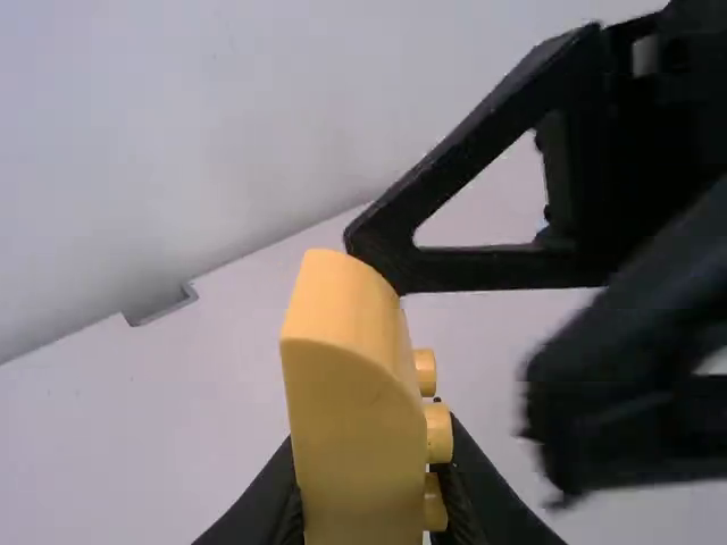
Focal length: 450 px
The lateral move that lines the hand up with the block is 0.004 meters left.
